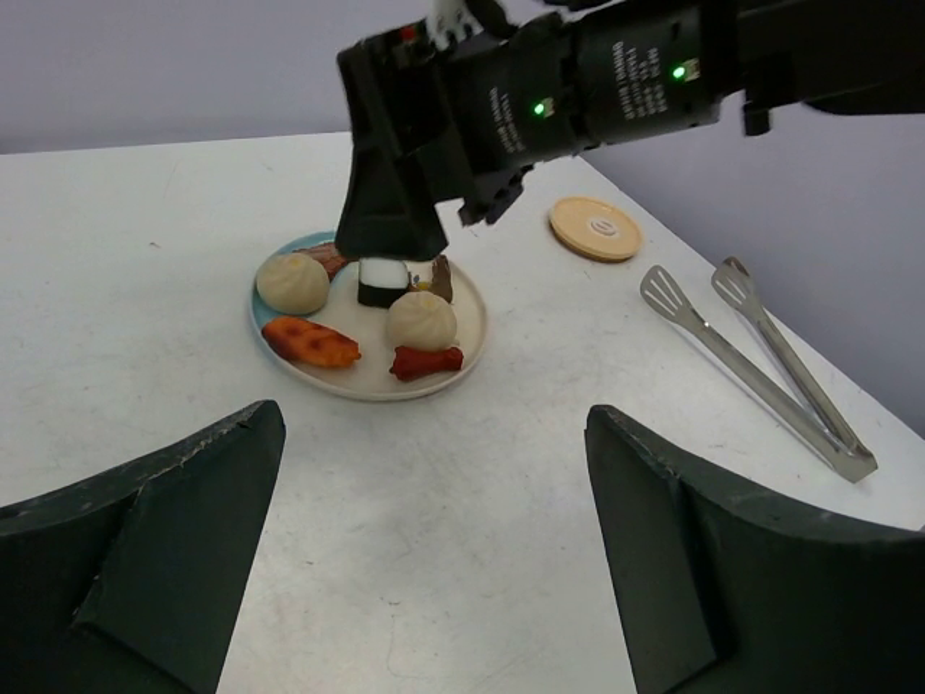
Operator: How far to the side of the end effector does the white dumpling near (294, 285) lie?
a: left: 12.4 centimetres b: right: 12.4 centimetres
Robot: a
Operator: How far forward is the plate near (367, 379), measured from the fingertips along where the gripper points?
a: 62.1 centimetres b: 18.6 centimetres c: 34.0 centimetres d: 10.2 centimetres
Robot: b
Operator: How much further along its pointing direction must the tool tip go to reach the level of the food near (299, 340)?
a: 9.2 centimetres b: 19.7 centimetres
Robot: b
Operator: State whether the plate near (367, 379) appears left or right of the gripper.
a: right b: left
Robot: b
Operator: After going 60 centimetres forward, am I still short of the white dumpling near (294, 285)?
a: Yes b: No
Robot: b
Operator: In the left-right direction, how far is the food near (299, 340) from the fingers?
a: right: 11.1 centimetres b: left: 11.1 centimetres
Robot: b
